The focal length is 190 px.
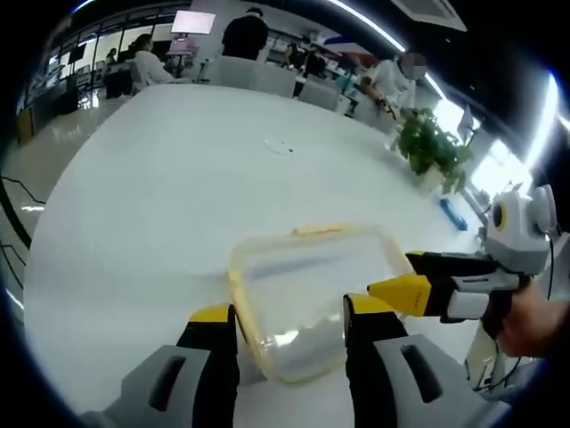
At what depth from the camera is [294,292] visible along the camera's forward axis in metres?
0.169

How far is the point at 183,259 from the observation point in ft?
0.555

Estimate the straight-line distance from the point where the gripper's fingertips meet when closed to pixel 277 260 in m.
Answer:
0.061

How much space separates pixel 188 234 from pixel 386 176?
551mm

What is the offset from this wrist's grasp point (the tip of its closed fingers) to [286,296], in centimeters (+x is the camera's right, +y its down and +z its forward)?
(-0.2, 2.7, 4.0)

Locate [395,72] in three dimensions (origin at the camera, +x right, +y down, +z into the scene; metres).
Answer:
(0.793, -1.063, 0.960)

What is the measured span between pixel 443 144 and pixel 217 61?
3.296 ft

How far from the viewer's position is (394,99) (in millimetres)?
1065

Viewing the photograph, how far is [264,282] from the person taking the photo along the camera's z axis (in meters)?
0.167

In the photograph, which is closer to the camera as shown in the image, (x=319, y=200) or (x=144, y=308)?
(x=144, y=308)

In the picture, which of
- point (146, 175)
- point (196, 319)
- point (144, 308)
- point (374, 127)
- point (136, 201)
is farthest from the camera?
point (374, 127)

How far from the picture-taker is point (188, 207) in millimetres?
215

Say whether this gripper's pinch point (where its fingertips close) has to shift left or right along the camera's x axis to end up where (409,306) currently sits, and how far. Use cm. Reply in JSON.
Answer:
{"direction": "right", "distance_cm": 9.0}

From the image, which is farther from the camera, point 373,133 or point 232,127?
point 373,133

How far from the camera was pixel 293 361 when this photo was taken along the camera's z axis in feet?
0.418

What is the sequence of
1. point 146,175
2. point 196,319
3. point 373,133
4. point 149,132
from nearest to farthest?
point 196,319 → point 146,175 → point 149,132 → point 373,133

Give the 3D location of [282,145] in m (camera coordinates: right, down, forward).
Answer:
(-0.019, -0.154, 0.412)

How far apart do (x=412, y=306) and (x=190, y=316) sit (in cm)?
18.4

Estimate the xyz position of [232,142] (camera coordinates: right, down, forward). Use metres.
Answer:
(-0.119, -0.146, 0.355)

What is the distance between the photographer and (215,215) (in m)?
0.223

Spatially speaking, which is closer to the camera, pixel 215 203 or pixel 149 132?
pixel 215 203

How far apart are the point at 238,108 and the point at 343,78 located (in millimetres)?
4220

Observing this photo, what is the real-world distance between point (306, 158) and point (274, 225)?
0.725 ft

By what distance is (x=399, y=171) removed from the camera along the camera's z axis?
64.5 centimetres

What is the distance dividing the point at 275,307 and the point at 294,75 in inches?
40.22

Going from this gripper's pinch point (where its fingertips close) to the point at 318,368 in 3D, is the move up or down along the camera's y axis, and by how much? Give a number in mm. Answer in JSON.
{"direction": "down", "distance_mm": 90}

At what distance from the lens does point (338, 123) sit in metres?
0.803
